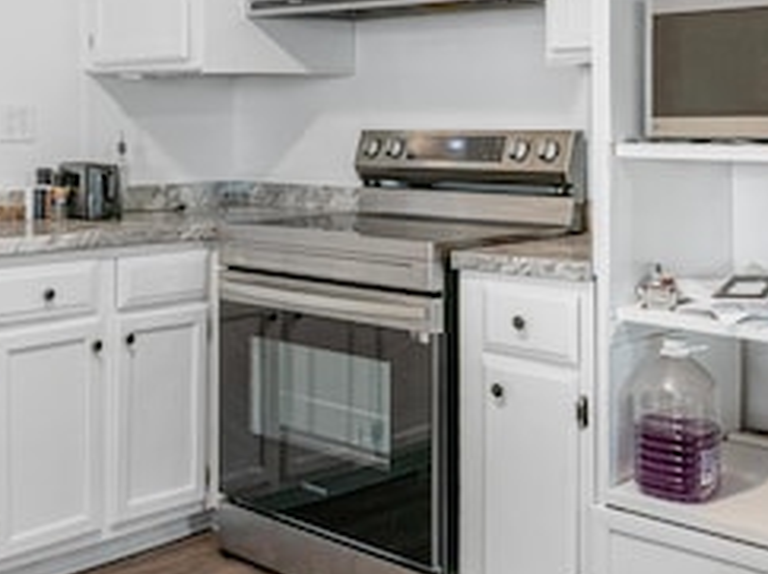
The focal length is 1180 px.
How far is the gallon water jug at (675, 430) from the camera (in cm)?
251.0
